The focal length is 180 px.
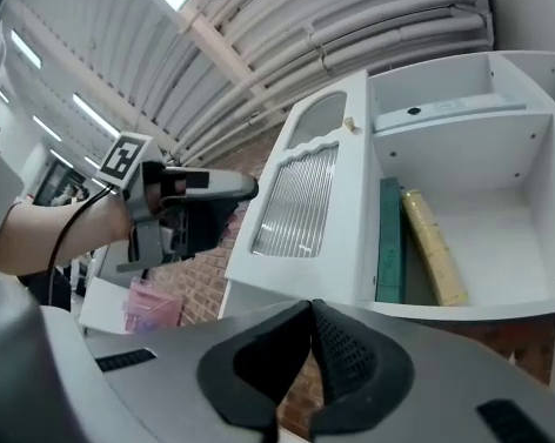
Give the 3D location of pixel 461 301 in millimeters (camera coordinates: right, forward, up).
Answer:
(271, 173, -131)

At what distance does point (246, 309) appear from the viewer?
1.402ft

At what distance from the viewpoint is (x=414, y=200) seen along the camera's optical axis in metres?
0.29

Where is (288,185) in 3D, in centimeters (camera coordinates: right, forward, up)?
(2.5, 41.1, 8.5)

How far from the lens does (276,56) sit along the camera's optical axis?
0.96m

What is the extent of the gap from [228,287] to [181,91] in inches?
97.81

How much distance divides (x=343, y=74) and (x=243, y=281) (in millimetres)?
1361

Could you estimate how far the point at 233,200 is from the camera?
0.22 metres

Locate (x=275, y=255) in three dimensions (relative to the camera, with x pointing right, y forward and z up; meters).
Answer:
(-0.004, 0.337, -0.064)

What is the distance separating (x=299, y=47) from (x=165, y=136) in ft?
8.90

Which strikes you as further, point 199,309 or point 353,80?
point 199,309

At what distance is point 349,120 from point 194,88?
7.476 feet

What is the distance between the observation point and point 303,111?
1.824 feet

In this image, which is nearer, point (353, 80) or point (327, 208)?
point (327, 208)

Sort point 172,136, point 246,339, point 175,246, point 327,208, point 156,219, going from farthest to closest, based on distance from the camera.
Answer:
point 172,136 > point 327,208 > point 175,246 > point 156,219 > point 246,339

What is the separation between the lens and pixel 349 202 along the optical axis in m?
0.26

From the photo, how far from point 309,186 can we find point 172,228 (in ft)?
0.85

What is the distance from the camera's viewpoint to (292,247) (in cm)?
31.8

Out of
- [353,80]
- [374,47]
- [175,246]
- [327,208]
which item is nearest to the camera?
[175,246]

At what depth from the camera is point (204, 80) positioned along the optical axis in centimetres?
162.9

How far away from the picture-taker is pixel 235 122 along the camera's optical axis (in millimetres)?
1621

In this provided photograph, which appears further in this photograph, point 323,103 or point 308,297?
point 323,103

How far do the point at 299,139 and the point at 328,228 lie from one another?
1.094ft
